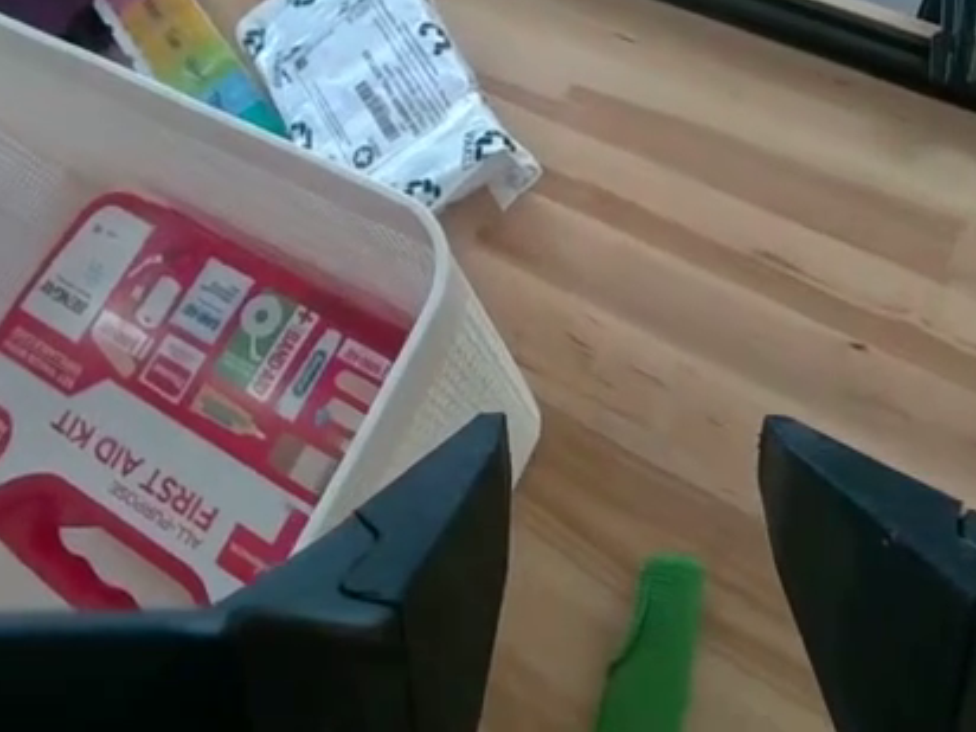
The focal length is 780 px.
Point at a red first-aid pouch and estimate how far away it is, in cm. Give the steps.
Location: (167, 394)
Endpoints: (58, 594), (245, 245)
Span in pixels = sqrt((245 - 58)^2 + (594 - 245)^2) = 396 px
True span: about 16.8 cm
Depth = focal length * true span / span in pixels = 780 * 16.8 / 396 = 33.1 cm
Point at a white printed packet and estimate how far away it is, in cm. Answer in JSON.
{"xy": [347, 41], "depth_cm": 42.9}
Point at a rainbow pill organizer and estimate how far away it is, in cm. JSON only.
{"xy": [167, 36], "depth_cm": 47.5}
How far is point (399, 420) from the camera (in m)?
0.188
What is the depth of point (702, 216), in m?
0.401
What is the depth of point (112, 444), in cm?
32.2
